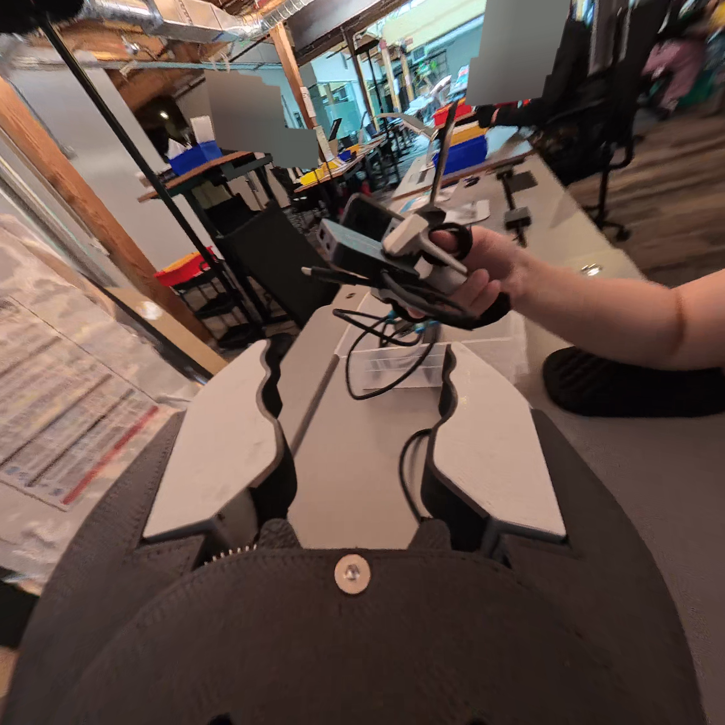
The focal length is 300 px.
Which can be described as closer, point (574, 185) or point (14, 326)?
point (14, 326)

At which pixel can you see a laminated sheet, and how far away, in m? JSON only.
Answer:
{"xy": [59, 392], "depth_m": 0.301}

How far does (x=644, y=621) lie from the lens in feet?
0.157

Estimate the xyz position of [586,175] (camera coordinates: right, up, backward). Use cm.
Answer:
(124.9, 104.3, -169.3)

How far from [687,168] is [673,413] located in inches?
127.94

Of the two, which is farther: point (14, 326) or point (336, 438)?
point (336, 438)

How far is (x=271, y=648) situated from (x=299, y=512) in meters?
0.430

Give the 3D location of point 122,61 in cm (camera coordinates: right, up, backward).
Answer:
(-329.5, 412.3, -417.0)

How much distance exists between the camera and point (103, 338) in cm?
34.4

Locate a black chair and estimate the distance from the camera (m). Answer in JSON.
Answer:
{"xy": [274, 243], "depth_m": 1.108}

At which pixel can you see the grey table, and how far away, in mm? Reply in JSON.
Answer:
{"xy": [353, 490], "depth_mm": 426}

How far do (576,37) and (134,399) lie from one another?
2252 mm

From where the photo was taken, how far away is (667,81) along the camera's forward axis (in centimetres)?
316.0

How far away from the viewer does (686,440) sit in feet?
1.088

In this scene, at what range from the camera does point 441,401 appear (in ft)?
0.343

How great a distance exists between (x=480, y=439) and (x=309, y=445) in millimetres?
474

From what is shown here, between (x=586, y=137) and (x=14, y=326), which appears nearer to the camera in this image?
(x=14, y=326)

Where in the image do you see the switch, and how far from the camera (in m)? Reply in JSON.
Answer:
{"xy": [353, 247], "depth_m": 0.174}

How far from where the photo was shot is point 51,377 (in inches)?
11.85

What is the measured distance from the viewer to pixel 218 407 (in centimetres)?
9.0

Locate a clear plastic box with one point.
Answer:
(400, 369)

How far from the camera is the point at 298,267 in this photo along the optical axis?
3.813ft
